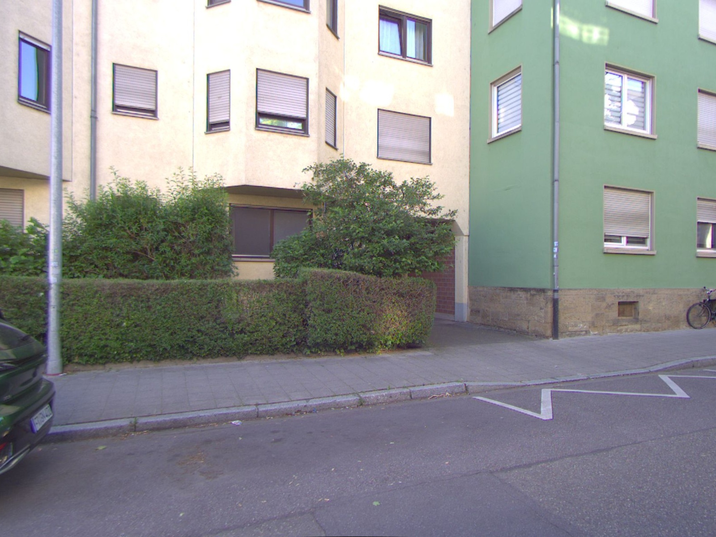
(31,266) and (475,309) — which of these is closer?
(31,266)

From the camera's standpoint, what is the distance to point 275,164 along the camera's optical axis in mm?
9734

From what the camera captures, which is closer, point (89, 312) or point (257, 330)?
point (89, 312)

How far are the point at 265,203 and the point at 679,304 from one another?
38.0ft

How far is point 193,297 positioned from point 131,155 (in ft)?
14.3

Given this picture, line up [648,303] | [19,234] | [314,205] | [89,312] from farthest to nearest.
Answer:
[648,303] > [314,205] > [19,234] > [89,312]

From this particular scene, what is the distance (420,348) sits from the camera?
8551 mm

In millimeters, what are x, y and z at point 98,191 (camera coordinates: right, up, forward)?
(-5401, 1532, 9172)

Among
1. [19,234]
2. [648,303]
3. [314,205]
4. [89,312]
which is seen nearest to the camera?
[89,312]

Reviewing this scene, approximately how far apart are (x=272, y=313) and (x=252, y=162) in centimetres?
366

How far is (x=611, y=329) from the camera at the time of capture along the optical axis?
36.5ft

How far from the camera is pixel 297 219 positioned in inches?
438

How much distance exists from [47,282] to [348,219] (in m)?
4.90

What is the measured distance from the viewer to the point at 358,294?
314 inches

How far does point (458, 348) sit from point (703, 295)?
871 centimetres

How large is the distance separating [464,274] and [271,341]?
7.26 meters

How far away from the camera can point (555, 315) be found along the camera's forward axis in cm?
1043

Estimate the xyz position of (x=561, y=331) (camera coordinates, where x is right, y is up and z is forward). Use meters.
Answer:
(4.85, -1.44, 10.49)

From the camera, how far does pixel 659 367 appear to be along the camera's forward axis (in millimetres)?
7879

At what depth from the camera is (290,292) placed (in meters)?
7.84

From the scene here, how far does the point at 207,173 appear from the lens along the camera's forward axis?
9.78 m

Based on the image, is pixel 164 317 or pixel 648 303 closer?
pixel 164 317

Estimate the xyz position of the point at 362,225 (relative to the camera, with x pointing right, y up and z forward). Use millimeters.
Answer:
(77, 781, 8267)
